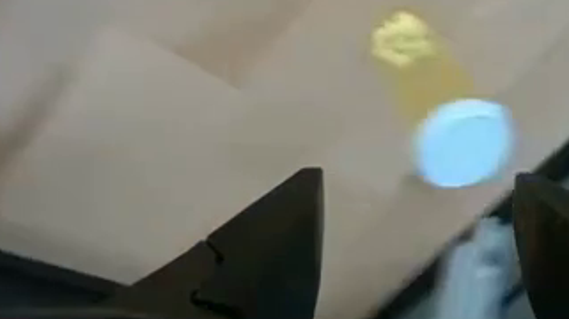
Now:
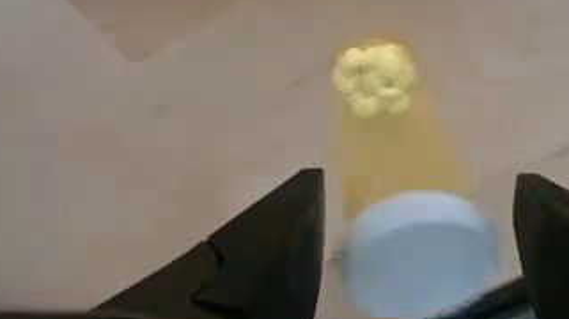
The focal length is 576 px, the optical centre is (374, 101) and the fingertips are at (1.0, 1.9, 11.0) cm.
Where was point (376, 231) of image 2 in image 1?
[432, 135]
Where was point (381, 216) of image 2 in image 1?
[430, 124]
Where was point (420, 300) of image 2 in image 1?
[472, 168]
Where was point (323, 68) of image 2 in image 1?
[365, 46]
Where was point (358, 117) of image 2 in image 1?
[398, 68]
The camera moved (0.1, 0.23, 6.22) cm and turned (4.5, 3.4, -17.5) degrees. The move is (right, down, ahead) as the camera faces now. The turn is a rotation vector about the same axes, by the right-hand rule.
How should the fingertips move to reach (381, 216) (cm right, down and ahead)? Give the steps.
Match in image 1: (430, 124)
Lens distortion: small
Corrected for the turn = (430, 124) rotated by (-4.5, -3.4, 17.5) degrees = (380, 179)
Parallax in y = 179 - 216 = -37 px
Pixels from centre = 179 - 101 = 78 px
Depth = (focal length * move down - pixels from centre * move ahead) / parallax = (576 * 0.23 - 78 * 6.22) / (-37) = (132.48 - 485.16) / (-37) = -352.68 / (-37) = 9.5 cm
Right of the camera = (x - centre x) * depth / focal length = (381 - 374) * 9.5 / 576 = 0.1 cm
Down from the camera = (y - centre y) * depth / focal length = (216 - 101) * 9.5 / 576 = 1.9 cm
From the fingertips = (right, down, depth) - fingertips = (0.1, 1.9, 9.5) - (1.0, 1.9, 11.0) = (-0.9, 0.0, -1.5) cm
Between the fingers? yes
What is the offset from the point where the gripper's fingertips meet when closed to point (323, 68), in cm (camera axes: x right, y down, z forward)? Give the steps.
Match in image 1: (365, 46)
Lens distortion: small
Corrected for the turn = (365, 46) rotated by (-4.5, -3.4, 17.5) degrees = (341, 85)
Parallax in x = 341 - 323 = 18 px
Pixels from centre = 341 - 374 = -33 px
Depth = (focal length * move right - pixels from centre * move ahead) / parallax = (576 * 0.1 - (-33) * 6.22) / 18 = (57.6 - (-205.26)) / 18 = 262.86 / 18 = 14.6 cm
Right of the camera = (x - centre x) * depth / focal length = (323 - 374) * 14.6 / 576 = -1.3 cm
Down from the camera = (y - centre y) * depth / focal length = (68 - 101) * 14.6 / 576 = -0.8 cm
From the fingertips = (right, down, depth) - fingertips = (-1.3, -0.8, 14.6) - (1.0, 1.9, 11.0) = (-2.3, -2.7, 3.6) cm
Between the fingers? no
